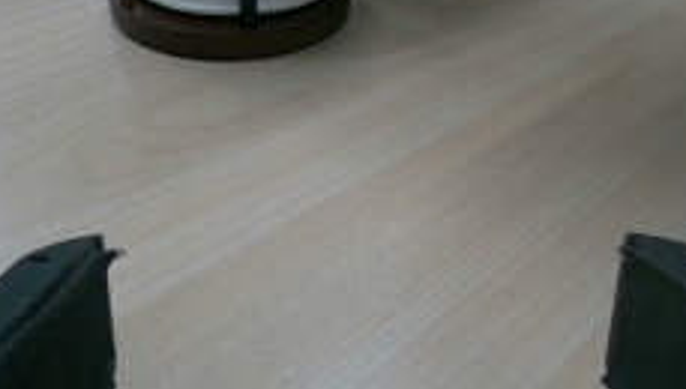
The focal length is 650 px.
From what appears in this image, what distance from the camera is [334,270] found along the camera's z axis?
177mm

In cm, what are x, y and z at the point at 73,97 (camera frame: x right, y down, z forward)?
(-9.9, -3.6, 23.5)

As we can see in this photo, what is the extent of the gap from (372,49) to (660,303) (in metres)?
0.207

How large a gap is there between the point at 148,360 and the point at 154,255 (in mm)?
35

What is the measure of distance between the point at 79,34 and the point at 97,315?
0.217m

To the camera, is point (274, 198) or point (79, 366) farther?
point (274, 198)

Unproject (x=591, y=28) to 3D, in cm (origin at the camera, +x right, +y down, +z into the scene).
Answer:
(11.3, -7.6, 30.5)

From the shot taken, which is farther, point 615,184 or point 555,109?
point 555,109

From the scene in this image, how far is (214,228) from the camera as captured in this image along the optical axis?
187mm

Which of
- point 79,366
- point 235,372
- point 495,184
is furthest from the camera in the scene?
point 495,184

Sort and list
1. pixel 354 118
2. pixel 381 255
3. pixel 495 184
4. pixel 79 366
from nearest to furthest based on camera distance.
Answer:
pixel 79 366 < pixel 381 255 < pixel 495 184 < pixel 354 118

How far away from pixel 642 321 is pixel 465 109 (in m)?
0.164

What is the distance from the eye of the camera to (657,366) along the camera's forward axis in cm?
8.6

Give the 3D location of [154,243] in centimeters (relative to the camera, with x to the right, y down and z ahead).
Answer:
(-5.3, 1.4, 18.0)

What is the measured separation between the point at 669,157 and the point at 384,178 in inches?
4.00

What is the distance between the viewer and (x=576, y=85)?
265mm

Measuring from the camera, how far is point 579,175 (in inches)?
8.61

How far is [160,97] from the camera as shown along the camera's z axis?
0.778 ft

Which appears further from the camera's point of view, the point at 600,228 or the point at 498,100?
the point at 498,100

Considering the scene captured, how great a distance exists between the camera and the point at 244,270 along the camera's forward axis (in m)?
0.175

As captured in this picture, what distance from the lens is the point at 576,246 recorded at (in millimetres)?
192

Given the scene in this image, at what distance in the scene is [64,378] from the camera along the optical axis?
77 millimetres

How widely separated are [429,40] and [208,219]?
14.3cm
